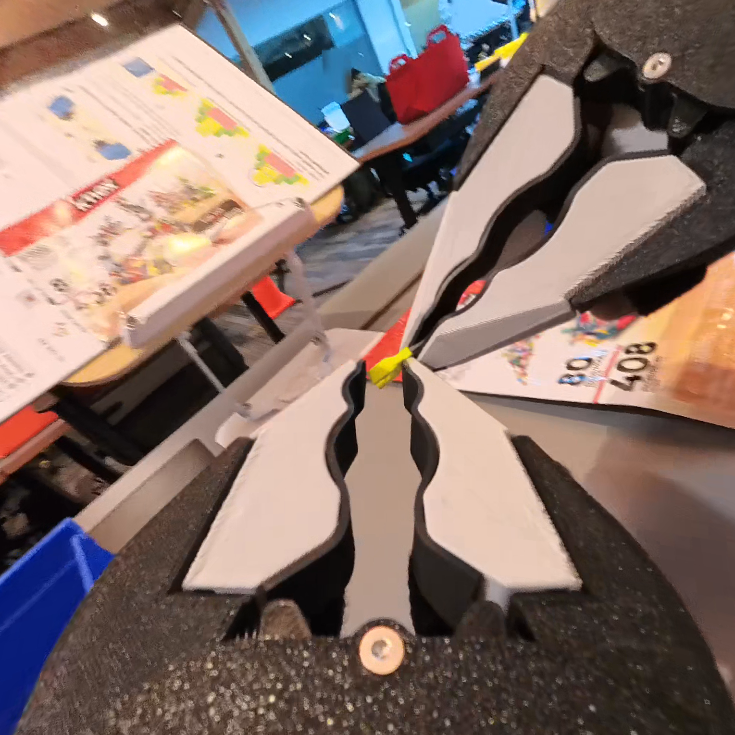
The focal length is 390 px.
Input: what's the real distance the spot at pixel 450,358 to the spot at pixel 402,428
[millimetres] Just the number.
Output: 212
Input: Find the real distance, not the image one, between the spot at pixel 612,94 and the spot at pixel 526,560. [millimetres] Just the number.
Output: 137
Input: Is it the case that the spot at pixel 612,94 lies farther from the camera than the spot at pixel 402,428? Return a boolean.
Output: False
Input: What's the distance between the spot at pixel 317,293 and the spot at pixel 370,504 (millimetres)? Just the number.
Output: 3187
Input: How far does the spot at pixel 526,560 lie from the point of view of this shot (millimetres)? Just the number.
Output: 62
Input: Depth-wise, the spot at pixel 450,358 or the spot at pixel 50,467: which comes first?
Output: spot at pixel 450,358
